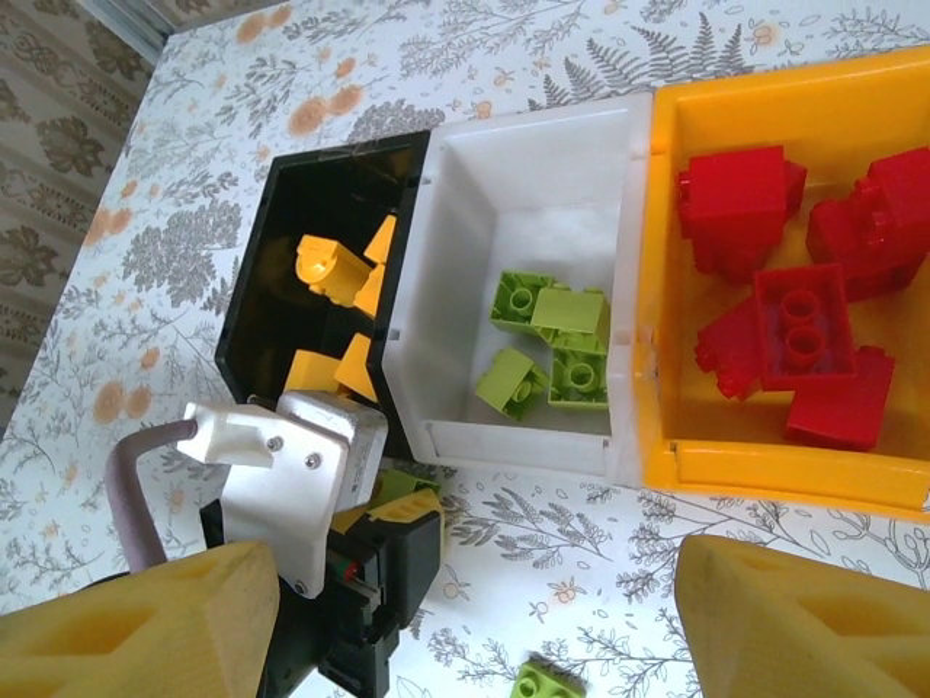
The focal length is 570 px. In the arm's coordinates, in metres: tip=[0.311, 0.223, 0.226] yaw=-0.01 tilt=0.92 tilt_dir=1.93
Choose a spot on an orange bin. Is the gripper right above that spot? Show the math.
Orange bin: pixel (785, 473)
Going straight down, the gripper lands at: (664, 576)
Gap right in the picture ≈ 0.059 m
Gap up in the picture ≈ 0.037 m
Picture right, in the arm's axes = (cos(yaw), sin(yaw)) = (cos(-0.01), sin(-0.01)) = (1.000, -0.010)
Picture up, in the arm's axes = (-sin(yaw), cos(yaw)) = (0.010, 1.000)
Move = gap right · picture right + gap up · picture up = 0.059 · (1.000, -0.010) + 0.037 · (0.010, 1.000) = (0.059, 0.036) m
Target = tip + move = (0.311, 0.223) + (0.059, 0.036) = (0.370, 0.259) m
Length of the move = √(0.059² + 0.036²) = 0.069 m
Lined up (within 0.02 m)? 0.069 ≥ 0.02, so no
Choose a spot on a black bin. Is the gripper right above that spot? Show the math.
Black bin: pixel (313, 197)
Going straight down, the gripper lands at: (664, 576)
Gap right in the picture ≈ -0.187 m
Gap up in the picture ≈ 0.243 m
Picture right, in the arm's axes = (cos(yaw), sin(yaw)) = (cos(-0.01), sin(-0.01)) = (1.000, -0.010)
Picture up, in the arm's axes = (-sin(yaw), cos(yaw)) = (0.010, 1.000)
Move = gap right · picture right + gap up · picture up = -0.187 · (1.000, -0.010) + 0.243 · (0.010, 1.000) = (-0.185, 0.245) m
Target = tip + move = (0.311, 0.223) + (-0.185, 0.245) = (0.126, 0.468) m
Length of the move = √((-0.185)² + 0.245²) = 0.307 m
Lined up (within 0.02 m)? 0.307 ≥ 0.02, so no
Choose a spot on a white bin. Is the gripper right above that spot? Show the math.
White bin: pixel (538, 189)
Going straight down, the gripper lands at: (664, 576)
Gap right in the picture ≈ -0.037 m
Gap up in the picture ≈ 0.215 m
Picture right, in the arm's axes = (cos(yaw), sin(yaw)) = (cos(-0.01), sin(-0.01)) = (1.000, -0.010)
Picture up, in the arm's axes = (-sin(yaw), cos(yaw)) = (0.010, 1.000)
Move = gap right · picture right + gap up · picture up = -0.037 · (1.000, -0.010) + 0.215 · (0.010, 1.000) = (-0.035, 0.215) m
Target = tip + move = (0.311, 0.223) + (-0.035, 0.215) = (0.276, 0.438) m
Length of the move = √((-0.035)² + 0.215²) = 0.218 m
Lined up (within 0.02 m)? 0.218 ≥ 0.02, so no
